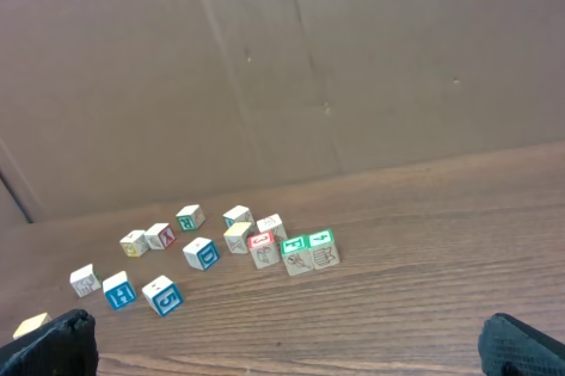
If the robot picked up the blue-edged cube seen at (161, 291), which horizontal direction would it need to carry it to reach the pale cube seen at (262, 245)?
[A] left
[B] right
[B] right
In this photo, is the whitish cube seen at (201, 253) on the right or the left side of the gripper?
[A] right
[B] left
[B] left
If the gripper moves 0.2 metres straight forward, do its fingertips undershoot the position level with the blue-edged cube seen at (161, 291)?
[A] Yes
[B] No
[A] Yes
